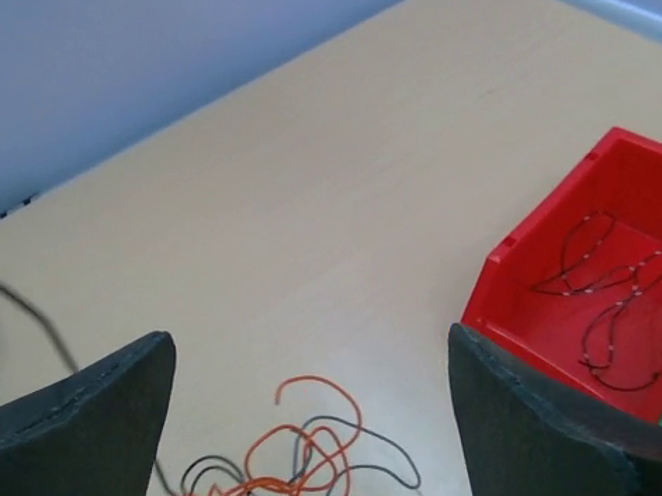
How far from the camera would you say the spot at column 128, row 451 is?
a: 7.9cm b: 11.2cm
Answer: b: 11.2cm
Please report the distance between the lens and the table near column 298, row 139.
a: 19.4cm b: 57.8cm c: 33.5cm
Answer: b: 57.8cm
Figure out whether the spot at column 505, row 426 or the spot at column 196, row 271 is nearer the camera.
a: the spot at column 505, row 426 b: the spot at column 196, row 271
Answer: a: the spot at column 505, row 426
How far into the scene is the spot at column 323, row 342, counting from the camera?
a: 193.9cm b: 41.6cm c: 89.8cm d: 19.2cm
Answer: b: 41.6cm
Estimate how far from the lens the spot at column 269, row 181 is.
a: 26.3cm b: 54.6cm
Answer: b: 54.6cm
